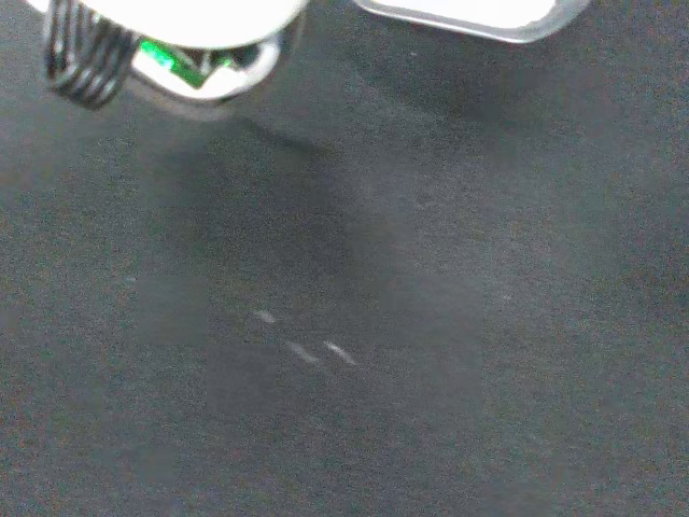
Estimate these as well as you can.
Input: distance camera pixel (170, 394)
Tell me briefly.
Output: Measured from the camera, pixel (170, 394) is 11 cm away.
Input: Tell me: pixel (438, 439) or pixel (262, 127), which is nearer the camera? Answer in a sentence.
Output: In this photo, of pixel (438, 439) and pixel (262, 127), the one closer to the camera is pixel (438, 439).
Input: Tell me the distance from the viewpoint to pixel (106, 296). Tell me briefly.
Output: The camera sees pixel (106, 296) at a depth of 12 cm.
Input: Compute the depth of pixel (574, 213) in camera coordinates. Tell me briefly.
Output: Pixel (574, 213) appears at a camera distance of 13 cm.
